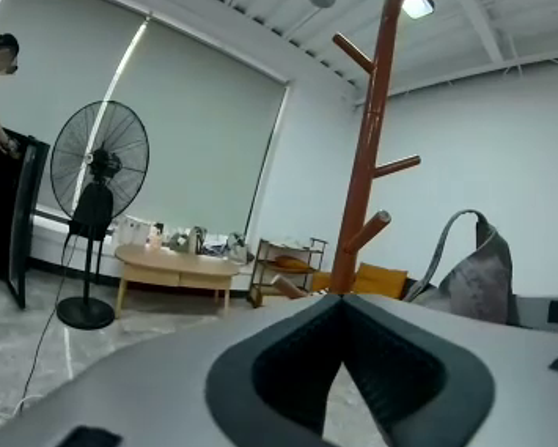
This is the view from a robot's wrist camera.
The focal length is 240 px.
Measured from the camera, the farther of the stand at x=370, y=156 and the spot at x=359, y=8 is the spot at x=359, y=8.
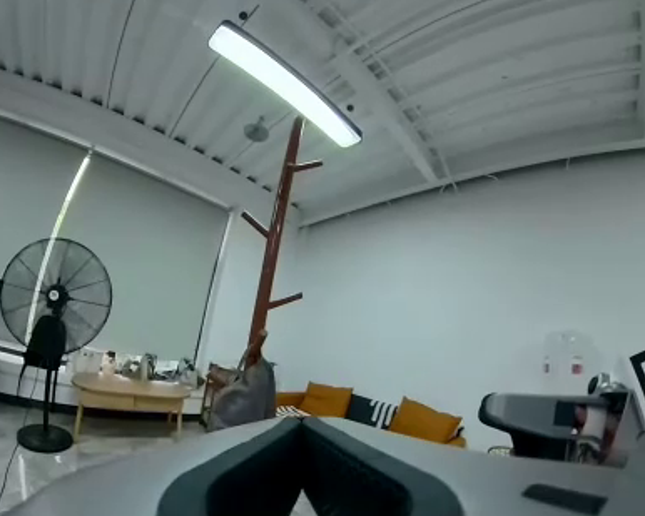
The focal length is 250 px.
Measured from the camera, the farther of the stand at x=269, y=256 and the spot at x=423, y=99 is the spot at x=423, y=99.
